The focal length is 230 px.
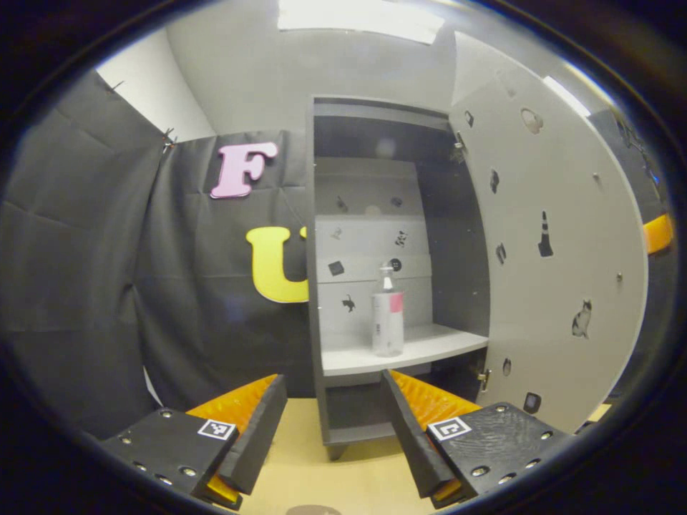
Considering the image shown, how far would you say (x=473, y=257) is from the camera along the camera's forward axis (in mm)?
470

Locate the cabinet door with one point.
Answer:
[556,251]

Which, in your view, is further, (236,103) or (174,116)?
(236,103)

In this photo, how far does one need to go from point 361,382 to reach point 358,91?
251.5 cm

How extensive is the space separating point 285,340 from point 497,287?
0.647 meters

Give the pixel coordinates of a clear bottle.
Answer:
(387, 319)

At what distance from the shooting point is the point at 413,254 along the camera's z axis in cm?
66.4

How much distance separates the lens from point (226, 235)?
0.767m

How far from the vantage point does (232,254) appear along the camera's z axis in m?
0.753

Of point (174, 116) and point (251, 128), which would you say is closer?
point (174, 116)

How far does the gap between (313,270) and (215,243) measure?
610 mm

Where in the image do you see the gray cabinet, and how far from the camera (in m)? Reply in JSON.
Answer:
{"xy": [378, 214], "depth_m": 0.680}

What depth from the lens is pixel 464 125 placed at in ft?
1.332

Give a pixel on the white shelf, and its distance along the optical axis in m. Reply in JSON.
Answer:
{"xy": [406, 350], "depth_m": 0.411}

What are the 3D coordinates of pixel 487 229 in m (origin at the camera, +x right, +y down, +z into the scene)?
(0.302, -0.066, 0.408)

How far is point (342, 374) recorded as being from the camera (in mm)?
323

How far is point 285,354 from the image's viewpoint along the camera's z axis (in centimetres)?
69.3

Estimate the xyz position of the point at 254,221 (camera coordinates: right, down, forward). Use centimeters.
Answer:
(-33.3, -15.5, 80.3)

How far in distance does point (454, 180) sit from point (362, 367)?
0.531 metres

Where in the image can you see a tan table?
(305, 458)

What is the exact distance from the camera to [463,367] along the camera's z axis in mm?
454

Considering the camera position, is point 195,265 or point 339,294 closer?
point 339,294
